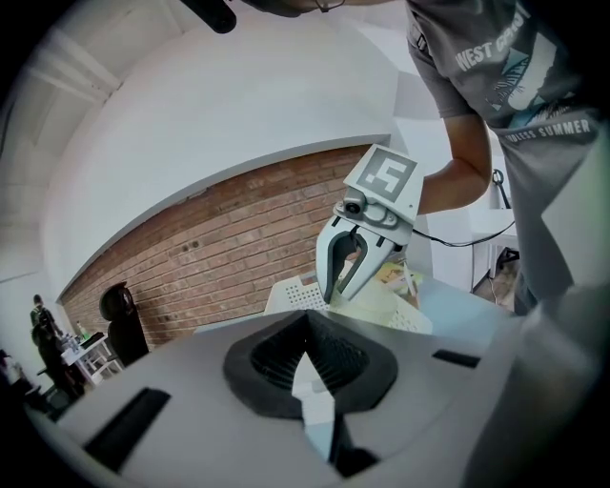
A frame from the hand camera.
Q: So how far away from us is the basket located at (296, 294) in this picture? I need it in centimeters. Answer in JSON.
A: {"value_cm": 44.8}
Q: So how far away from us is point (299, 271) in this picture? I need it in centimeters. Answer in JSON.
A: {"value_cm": 67.9}
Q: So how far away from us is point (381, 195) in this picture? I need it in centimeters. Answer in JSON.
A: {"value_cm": 14.0}
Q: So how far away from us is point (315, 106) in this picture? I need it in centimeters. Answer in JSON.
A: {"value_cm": 47.9}
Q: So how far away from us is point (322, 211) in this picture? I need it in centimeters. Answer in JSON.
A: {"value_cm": 66.3}
